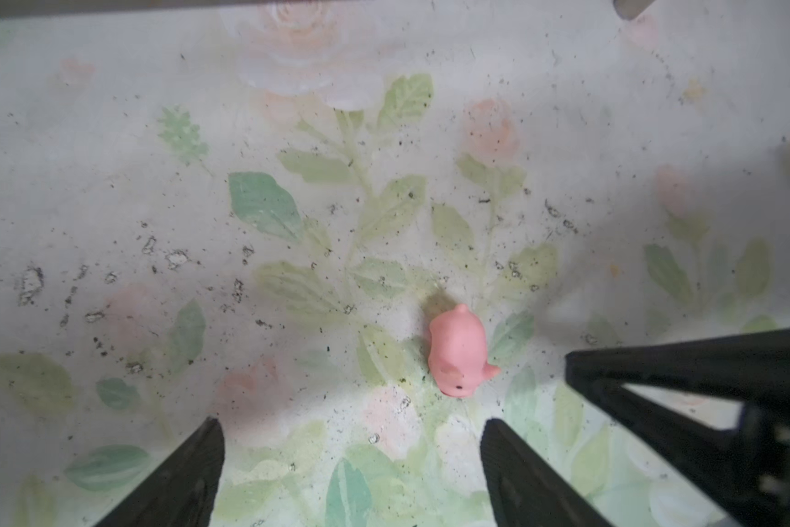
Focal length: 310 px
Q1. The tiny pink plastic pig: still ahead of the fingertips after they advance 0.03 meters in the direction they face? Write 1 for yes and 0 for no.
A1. 1

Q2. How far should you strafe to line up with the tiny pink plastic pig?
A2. 0.058 meters to the right.

